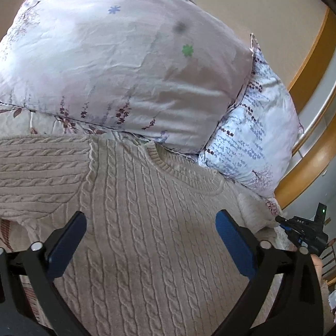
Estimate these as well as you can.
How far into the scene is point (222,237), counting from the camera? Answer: 0.098 metres
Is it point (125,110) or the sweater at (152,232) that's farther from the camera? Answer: Point (125,110)
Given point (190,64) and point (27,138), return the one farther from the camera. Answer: Point (190,64)
